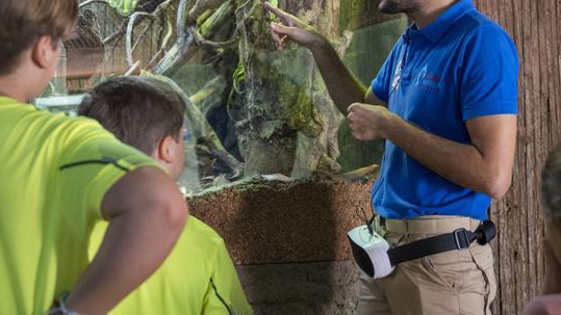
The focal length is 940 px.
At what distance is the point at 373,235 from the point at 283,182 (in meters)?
0.77

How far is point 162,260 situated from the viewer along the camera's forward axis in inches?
59.8

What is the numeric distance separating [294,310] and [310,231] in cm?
31

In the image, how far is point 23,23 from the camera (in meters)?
1.60

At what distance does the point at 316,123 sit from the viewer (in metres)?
3.92

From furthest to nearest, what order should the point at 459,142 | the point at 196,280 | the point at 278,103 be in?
the point at 278,103
the point at 459,142
the point at 196,280

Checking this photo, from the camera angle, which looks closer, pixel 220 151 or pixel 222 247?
pixel 222 247

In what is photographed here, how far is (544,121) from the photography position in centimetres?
453

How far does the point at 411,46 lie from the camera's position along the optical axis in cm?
306

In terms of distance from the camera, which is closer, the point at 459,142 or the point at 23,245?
the point at 23,245

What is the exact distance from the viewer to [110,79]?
7.50ft

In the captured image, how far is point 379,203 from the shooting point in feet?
9.99

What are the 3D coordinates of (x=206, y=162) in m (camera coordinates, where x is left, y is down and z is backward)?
(0.32, 0.02, -4.08)

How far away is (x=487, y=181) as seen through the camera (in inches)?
107

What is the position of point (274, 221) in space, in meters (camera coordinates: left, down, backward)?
(0.02, 0.25, -3.63)

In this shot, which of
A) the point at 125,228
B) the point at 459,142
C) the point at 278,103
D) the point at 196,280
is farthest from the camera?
the point at 278,103

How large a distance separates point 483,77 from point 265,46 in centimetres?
134

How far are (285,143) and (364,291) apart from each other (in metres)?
0.99

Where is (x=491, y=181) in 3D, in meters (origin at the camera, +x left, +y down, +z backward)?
(-0.62, 0.07, -2.73)

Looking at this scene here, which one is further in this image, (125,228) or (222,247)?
(222,247)

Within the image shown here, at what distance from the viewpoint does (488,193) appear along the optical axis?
9.14 feet

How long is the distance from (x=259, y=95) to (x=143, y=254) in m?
2.51

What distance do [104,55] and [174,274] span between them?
2.40 m
